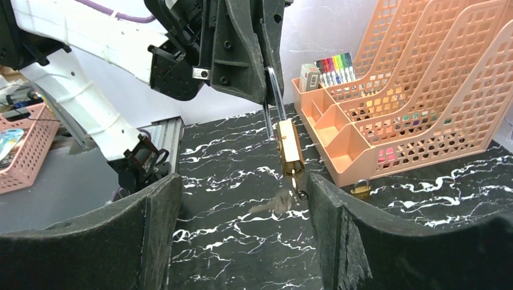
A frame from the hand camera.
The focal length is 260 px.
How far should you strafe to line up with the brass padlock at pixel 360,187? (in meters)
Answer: 0.203m right
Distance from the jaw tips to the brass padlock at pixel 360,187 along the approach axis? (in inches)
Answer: roughly 6.7in
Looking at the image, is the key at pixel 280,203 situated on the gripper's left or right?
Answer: right
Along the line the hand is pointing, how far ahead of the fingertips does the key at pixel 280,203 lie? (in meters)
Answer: roughly 0.168m
